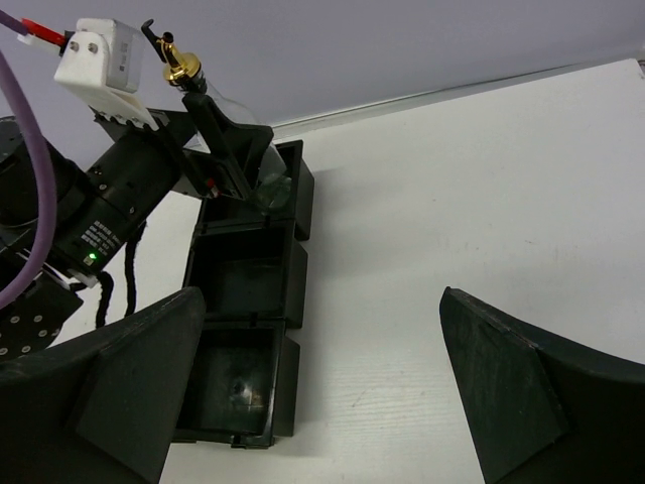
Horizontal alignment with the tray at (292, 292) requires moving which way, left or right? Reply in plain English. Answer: In the photo, the tray at (292, 292) is found to the left of the gripper.
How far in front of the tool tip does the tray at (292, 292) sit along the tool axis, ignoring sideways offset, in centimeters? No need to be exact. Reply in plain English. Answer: The approach-axis offset between the TCP and the tray at (292, 292) is 17 cm.
